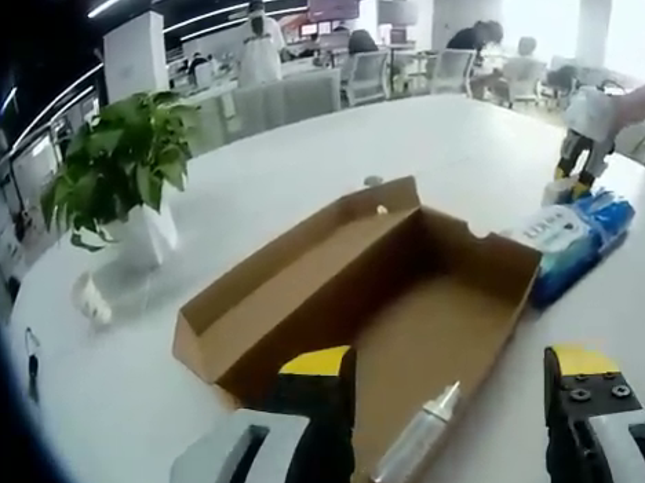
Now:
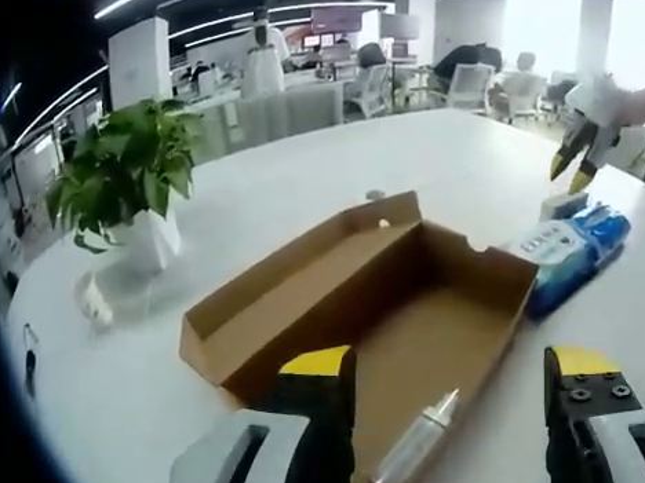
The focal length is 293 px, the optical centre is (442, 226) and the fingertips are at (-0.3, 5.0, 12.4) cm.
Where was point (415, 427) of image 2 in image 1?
[416, 423]
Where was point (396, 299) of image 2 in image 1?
[394, 287]
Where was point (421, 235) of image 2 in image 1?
[419, 221]
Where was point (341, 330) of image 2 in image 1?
[338, 321]
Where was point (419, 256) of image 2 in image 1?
[418, 242]
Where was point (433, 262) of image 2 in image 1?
[432, 247]
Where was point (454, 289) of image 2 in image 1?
[453, 276]
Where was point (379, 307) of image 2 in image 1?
[377, 296]
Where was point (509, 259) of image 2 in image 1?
[511, 246]
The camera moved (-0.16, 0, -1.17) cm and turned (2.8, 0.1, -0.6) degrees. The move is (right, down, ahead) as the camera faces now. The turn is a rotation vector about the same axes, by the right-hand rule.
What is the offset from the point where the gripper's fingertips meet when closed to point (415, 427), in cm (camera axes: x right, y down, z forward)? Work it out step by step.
Same point in image 1: (416, 423)
Lens distortion: too large to triangulate
Depth ≈ 20.3 cm
Right of the camera ≈ -2.3 cm
Down from the camera ≈ 17.1 cm
Offset = (right, down, depth) - fingertips = (-2.3, 17.1, 20.3) - (-0.3, 5.0, 12.4) = (-2.0, 12.1, 7.9) cm
Would the fingertips close on that exact spot? no
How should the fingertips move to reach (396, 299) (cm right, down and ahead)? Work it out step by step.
Same point in image 1: (394, 287)
Lens distortion: small
With the camera's turn undone = (394, 287) rotated by (-2.8, -0.1, 0.6) degrees = (392, 302)
Parallax in x = 392 - 396 = -4 px, too small to triangulate
Depth ≈ 34.9 cm
Right of the camera ≈ -5.7 cm
Down from the camera ≈ 9.0 cm
Offset = (right, down, depth) - fingertips = (-5.7, 9.0, 34.9) - (-0.3, 5.0, 12.4) = (-5.4, 4.0, 22.5) cm
Would the fingertips close on that exact spot? no
